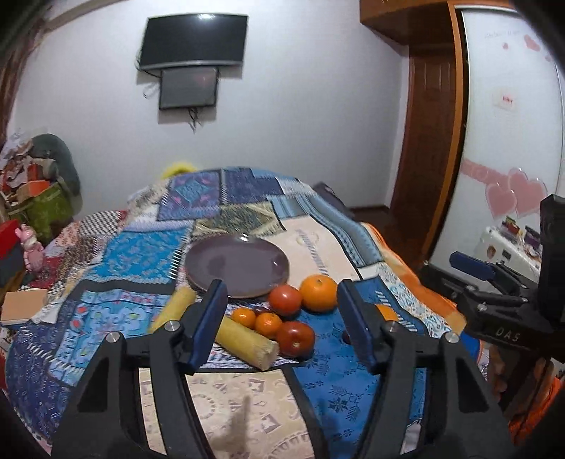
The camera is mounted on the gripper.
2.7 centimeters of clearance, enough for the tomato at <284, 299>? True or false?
False.
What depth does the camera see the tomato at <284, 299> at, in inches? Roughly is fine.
12 inches from the camera.
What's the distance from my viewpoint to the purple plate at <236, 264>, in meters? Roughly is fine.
Close to 0.41 meters.
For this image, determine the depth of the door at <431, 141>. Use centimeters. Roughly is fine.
Somewhere near 161 centimeters.
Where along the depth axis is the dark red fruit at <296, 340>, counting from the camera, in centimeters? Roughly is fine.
It's roughly 23 centimeters from the lens.
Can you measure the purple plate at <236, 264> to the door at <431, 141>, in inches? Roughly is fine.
Close to 84 inches.
